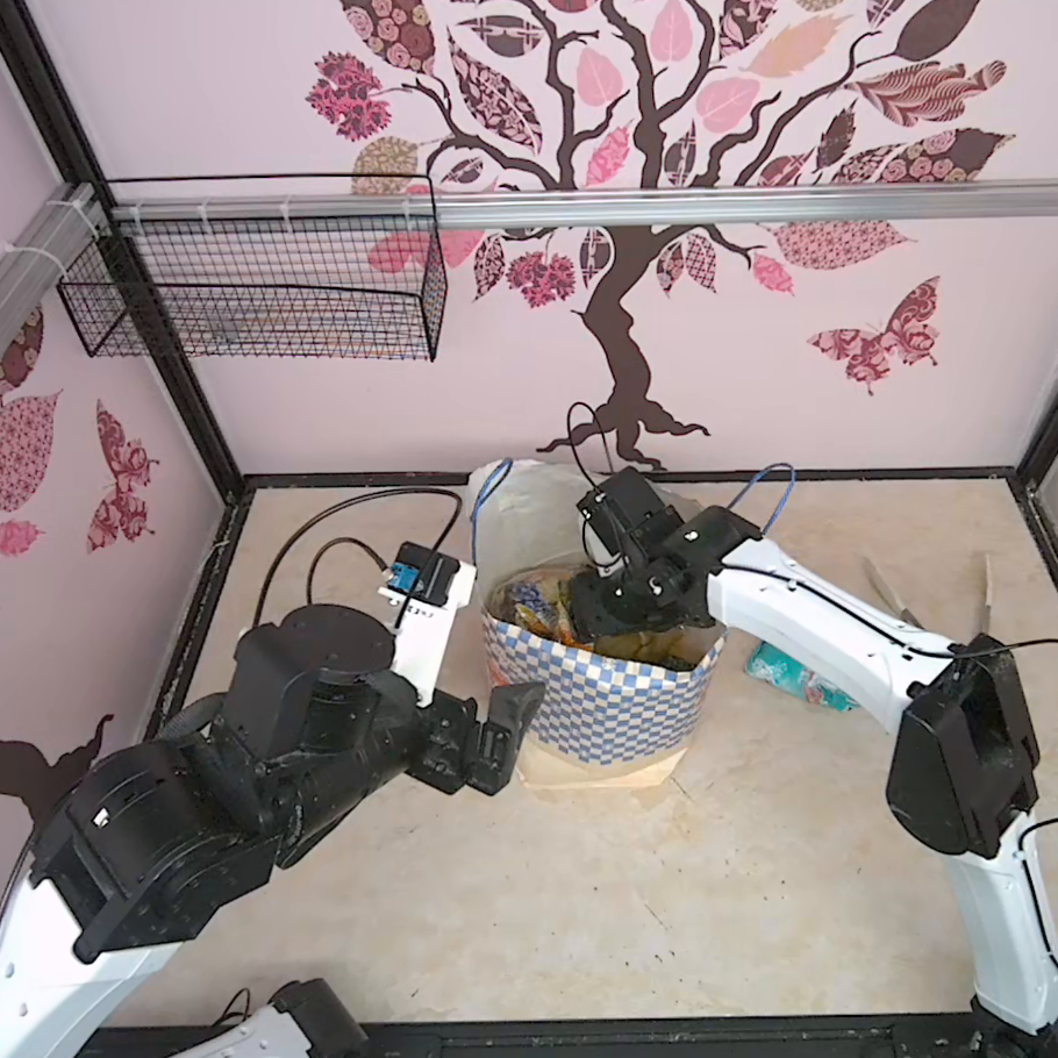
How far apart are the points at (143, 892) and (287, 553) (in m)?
0.16
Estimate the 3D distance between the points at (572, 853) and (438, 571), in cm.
51.2
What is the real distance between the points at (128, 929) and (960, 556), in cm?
105.7
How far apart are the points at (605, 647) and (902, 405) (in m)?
0.62
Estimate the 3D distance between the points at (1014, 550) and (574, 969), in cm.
79.5
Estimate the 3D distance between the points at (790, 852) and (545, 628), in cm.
35.1
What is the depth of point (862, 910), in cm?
85.6
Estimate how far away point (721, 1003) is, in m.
0.80
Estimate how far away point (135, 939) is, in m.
0.38
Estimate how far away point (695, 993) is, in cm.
81.1
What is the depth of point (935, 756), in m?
0.52
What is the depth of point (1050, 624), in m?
1.07
